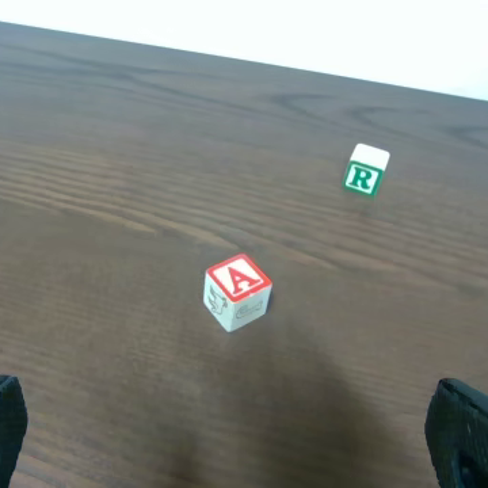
Do you know how wide the block near 239,283 is? (Unit: millimeters)
About 42mm
The block near 239,283 is how far from the camera? (Unit: millimeters)
About 262mm
